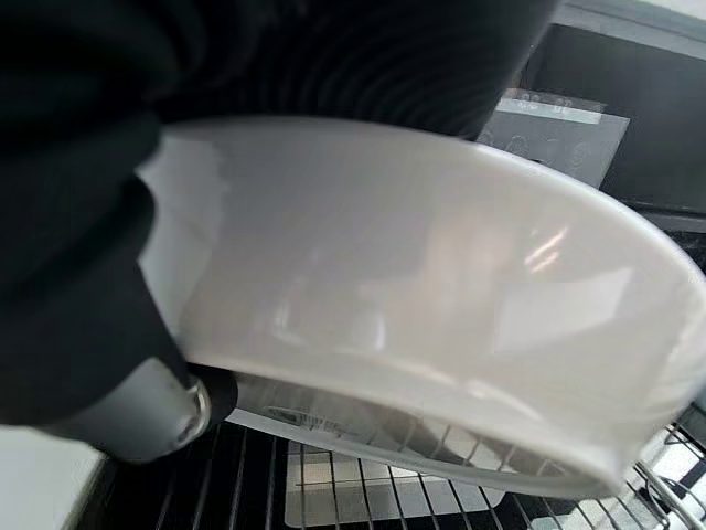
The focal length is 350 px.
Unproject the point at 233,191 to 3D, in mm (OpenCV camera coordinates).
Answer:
(-22, -19, 75)

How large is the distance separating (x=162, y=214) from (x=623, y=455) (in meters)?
0.13

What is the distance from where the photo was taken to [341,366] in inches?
2.93

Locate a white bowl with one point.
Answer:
(441,298)

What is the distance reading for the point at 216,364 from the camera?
0.265ft

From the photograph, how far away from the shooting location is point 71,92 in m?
0.05

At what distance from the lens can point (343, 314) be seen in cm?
7.4

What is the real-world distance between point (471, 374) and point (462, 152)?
0.05 meters

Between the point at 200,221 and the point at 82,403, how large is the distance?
4.3 cm

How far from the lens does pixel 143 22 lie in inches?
1.83

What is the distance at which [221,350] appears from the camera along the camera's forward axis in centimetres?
7.9

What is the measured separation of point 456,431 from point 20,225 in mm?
178

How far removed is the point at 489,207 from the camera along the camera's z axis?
0.07 meters

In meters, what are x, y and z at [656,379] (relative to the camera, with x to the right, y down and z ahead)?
(0.078, 0.024, 0.084)

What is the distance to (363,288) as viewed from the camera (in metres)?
0.07
